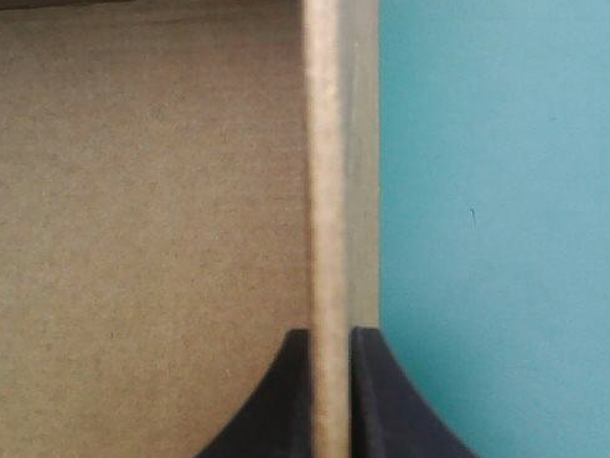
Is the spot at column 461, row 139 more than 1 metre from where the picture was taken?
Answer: No.
